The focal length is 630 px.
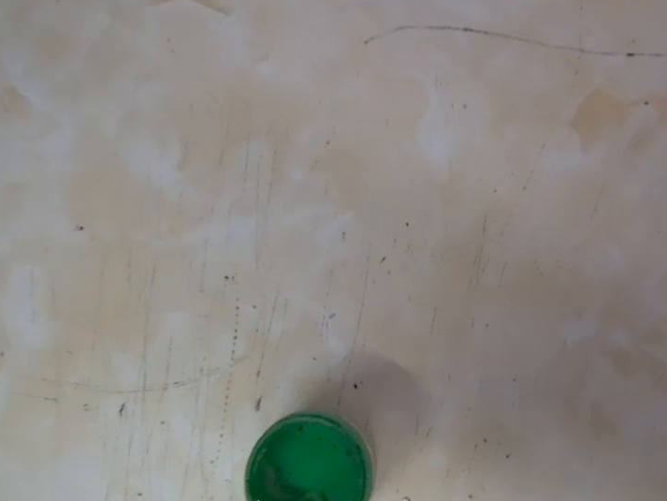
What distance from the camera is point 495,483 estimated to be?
17.8cm

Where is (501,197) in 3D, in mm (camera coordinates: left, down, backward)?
(-55, -15, -200)

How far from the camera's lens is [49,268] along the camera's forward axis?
213 millimetres

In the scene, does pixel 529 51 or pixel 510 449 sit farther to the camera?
pixel 529 51

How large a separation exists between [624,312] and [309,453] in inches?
4.15

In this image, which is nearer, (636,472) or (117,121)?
(636,472)

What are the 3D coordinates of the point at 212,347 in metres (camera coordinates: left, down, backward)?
(0.036, 0.029, -0.200)

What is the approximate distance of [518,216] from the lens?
198 mm

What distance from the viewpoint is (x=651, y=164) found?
7.75 inches

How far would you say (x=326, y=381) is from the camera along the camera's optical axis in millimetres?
193

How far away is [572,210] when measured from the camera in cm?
19.6

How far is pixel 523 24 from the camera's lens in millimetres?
214

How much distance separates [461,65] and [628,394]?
4.43 inches

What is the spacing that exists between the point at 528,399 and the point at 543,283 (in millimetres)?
35

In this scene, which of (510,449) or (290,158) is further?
(290,158)

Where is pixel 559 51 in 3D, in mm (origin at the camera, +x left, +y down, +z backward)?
(-76, -60, -210)

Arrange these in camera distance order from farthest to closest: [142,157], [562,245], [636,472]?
[142,157], [562,245], [636,472]

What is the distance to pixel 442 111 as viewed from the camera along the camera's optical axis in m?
0.210

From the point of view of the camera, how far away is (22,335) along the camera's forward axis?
0.208m

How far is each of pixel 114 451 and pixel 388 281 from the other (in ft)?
0.315

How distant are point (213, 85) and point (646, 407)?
16.8cm

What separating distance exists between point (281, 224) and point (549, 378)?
96 millimetres

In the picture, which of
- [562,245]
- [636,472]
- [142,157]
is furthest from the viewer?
[142,157]
